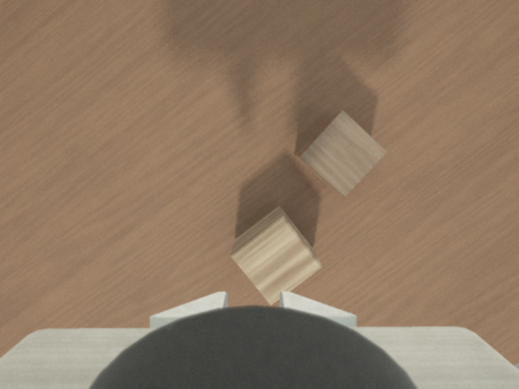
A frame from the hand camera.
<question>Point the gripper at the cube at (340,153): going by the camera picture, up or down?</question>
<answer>up</answer>
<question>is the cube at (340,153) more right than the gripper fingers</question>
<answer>yes</answer>
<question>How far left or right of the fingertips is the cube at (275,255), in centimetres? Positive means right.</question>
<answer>1.2</answer>
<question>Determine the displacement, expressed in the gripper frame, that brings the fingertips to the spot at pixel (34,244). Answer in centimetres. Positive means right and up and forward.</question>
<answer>[-14.2, 0.3, 8.0]</answer>
